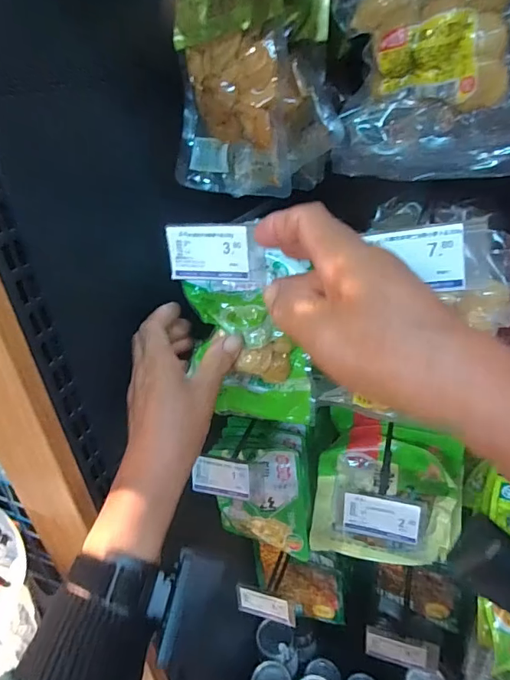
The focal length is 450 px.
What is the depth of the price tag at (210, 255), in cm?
34.3
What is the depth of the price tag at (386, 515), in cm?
40.8
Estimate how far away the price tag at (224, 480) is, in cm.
46.6
